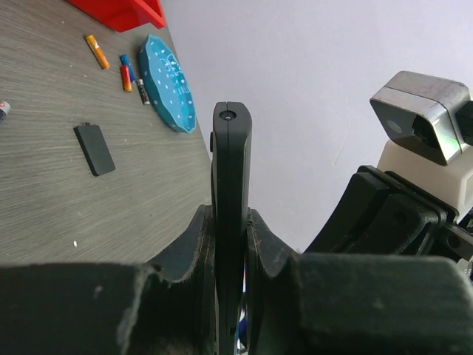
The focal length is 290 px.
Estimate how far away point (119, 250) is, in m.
0.32
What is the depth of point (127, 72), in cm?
43.5
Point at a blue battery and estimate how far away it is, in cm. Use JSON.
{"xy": [126, 61], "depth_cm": 44.4}
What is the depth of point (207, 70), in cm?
76.9
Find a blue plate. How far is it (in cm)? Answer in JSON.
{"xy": [163, 77], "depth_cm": 58.2}
